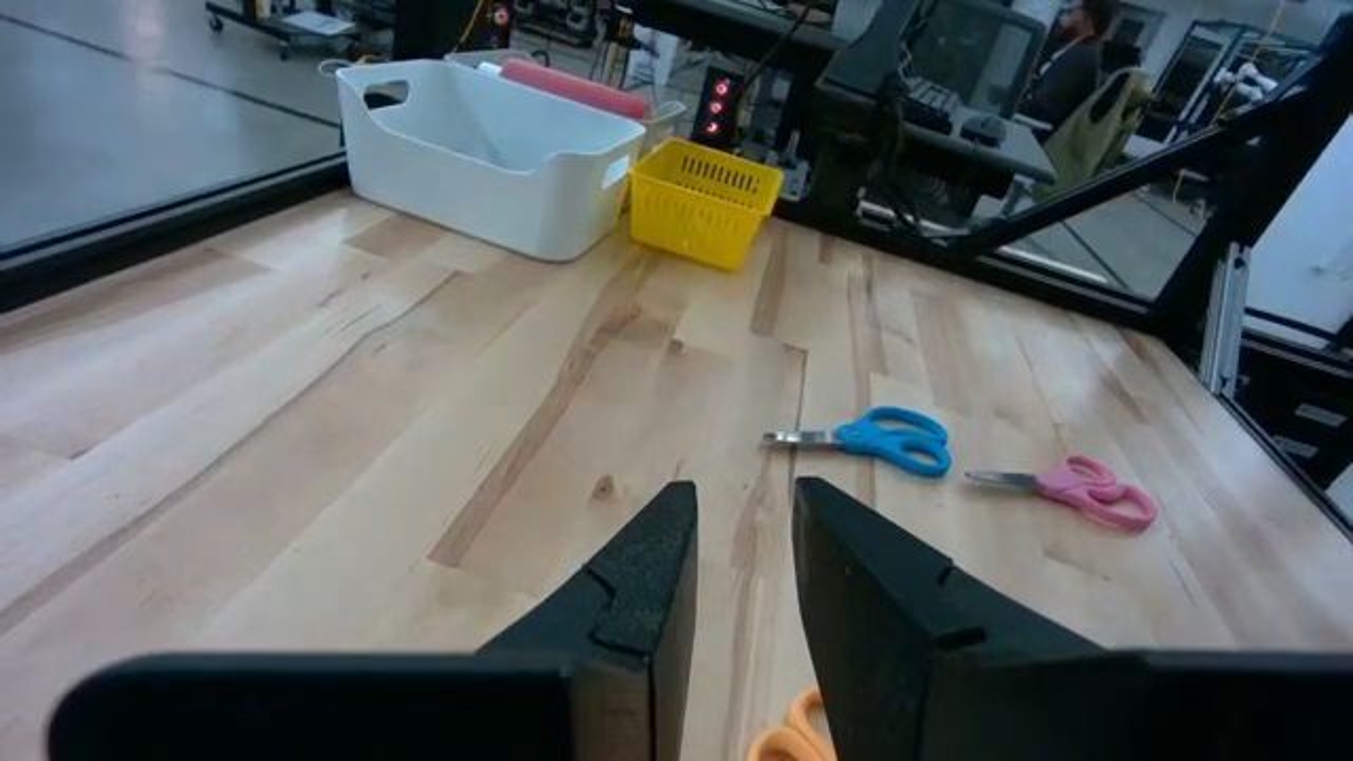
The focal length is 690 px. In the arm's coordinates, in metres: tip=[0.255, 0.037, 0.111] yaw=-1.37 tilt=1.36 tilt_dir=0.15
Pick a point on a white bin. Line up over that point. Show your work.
White bin: at (453, 159)
Where the gripper would land: below the image
Offset right in the image ≈ -0.152 m
Offset up in the image ≈ 0.384 m
Image right, in the arm's axes = (cos(yaw), sin(yaw)) = (cos(-1.37), sin(-1.37)) = (0.199, -0.980)
Image up, in the arm's axes = (-sin(yaw), cos(yaw)) = (0.980, 0.199)
Move = offset right · image right + offset up · image up = -0.152 · (0.199, -0.980) + 0.384 · (0.980, 0.199) = (0.346, 0.225) m
New position = tip + move = (0.255, 0.037) + (0.346, 0.225) = (0.601, 0.262) m
Length of the move = √(0.346² + 0.225²) = 0.413 m
Lined up before moving (within 0.02 m)? 0.413 ≥ 0.02, so no
